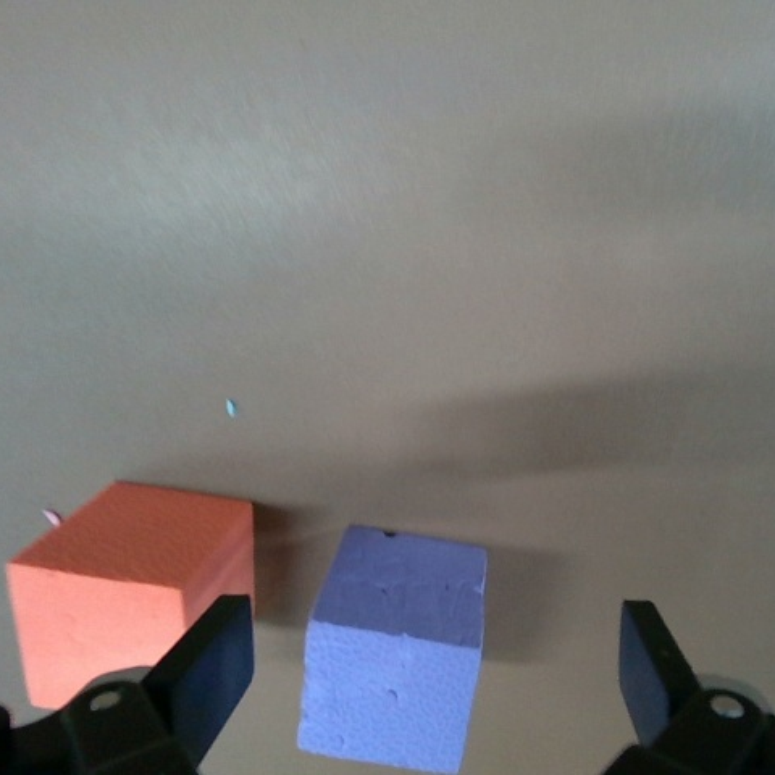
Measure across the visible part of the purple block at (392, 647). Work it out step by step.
Real size: about 5.8 cm
Opposite edges: (308, 635), (480, 661)
Size in pixels = sqrt((480 - 308)^2 + (661 - 635)^2) = 174 px
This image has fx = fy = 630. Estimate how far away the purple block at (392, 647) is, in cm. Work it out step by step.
Depth = focal length * real size / size in pixels = 630 * 5.8 / 174 = 21.0 cm
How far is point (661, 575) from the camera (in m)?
0.26
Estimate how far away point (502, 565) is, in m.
0.26
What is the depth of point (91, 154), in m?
0.22
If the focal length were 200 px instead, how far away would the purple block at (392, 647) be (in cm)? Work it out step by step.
Depth = focal length * real size / size in pixels = 200 * 5.8 / 174 = 6.7 cm
